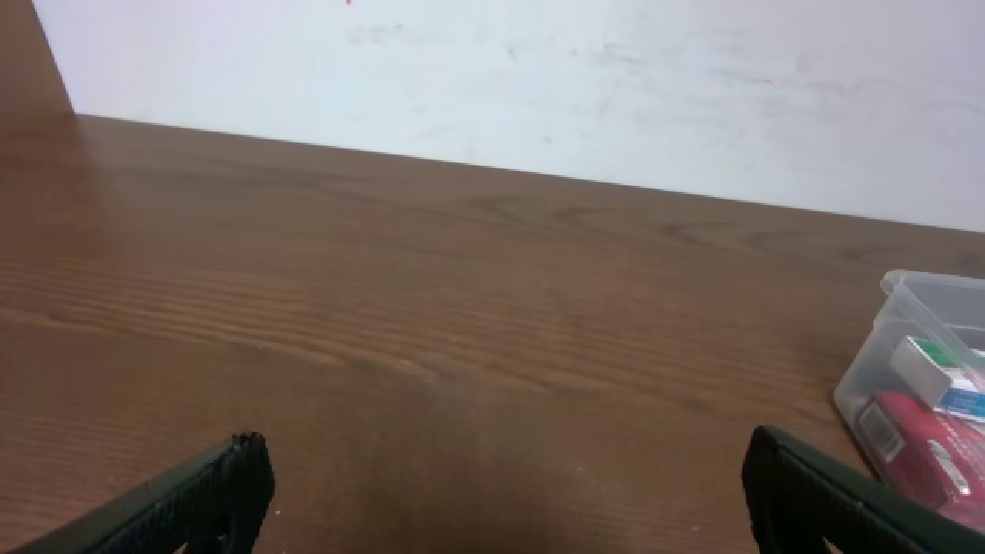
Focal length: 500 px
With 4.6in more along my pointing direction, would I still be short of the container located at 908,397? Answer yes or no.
yes
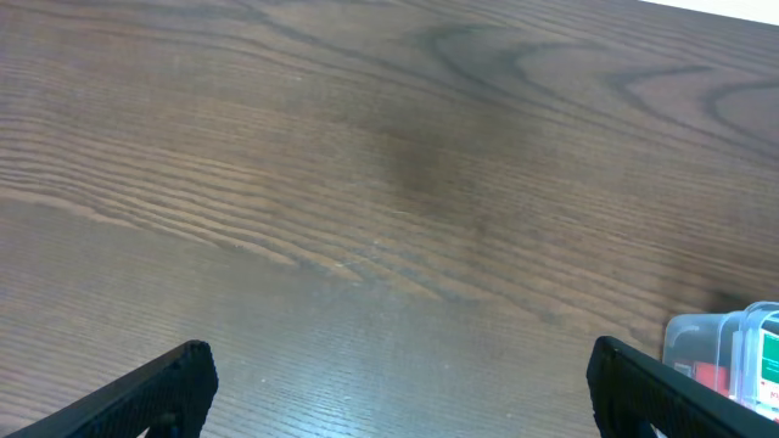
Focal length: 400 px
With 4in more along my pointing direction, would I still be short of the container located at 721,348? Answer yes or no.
yes
